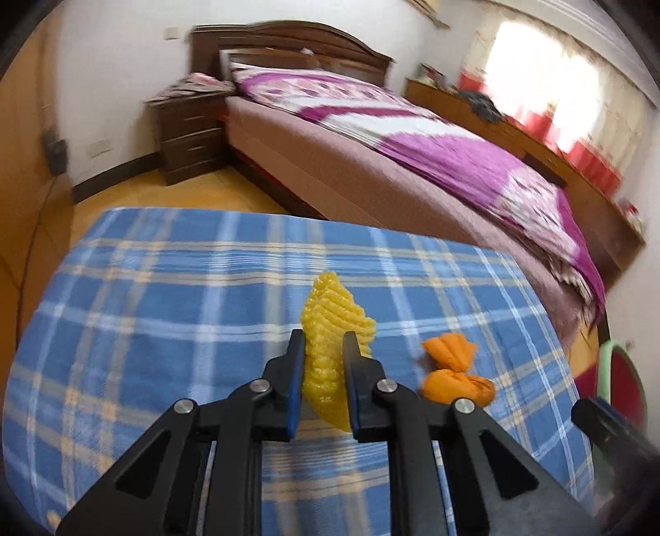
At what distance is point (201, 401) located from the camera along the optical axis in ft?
0.407

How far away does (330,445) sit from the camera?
12.2 cm

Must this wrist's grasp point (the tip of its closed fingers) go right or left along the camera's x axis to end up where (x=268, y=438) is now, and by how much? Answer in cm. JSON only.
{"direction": "left", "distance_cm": 1.7}

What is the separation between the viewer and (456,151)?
0.937m

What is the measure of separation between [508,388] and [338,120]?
3.361 feet

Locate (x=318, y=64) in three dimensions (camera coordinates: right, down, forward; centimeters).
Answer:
(-7.2, -169.6, 154.7)

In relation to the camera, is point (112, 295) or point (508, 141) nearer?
point (112, 295)

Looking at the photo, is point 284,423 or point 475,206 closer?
point 284,423

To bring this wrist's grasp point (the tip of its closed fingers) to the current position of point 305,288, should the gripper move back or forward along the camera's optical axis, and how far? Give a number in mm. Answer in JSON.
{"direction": "forward", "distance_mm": 68}

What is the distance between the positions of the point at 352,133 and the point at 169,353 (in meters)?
0.910

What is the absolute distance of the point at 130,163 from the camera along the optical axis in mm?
1173

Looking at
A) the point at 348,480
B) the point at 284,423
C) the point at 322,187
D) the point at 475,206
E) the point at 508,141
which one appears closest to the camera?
the point at 284,423

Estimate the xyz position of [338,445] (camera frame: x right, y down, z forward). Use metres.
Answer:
(0.007, 0.101, 0.123)

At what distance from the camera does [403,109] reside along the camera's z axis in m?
1.493

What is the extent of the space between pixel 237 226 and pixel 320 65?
213.6 centimetres

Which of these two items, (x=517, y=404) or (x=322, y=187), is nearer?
(x=517, y=404)

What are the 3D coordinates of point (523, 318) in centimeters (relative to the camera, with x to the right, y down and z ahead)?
(22.8, 5.3, 22.5)

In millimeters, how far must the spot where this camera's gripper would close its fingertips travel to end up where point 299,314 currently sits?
54

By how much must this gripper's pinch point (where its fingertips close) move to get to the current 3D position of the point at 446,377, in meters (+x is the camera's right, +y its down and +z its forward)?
(0.079, 0.033, 0.012)

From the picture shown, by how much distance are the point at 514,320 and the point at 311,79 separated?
183.0 cm

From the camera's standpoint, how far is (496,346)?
0.631 ft

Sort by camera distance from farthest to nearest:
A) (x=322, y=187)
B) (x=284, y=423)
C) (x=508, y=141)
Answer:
(x=508, y=141) → (x=322, y=187) → (x=284, y=423)

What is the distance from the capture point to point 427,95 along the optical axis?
7.821 ft

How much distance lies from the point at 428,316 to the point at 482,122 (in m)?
3.034

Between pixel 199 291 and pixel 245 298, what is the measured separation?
1.49 inches

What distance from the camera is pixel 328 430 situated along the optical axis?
129 millimetres

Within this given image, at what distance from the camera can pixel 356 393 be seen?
2.84 inches
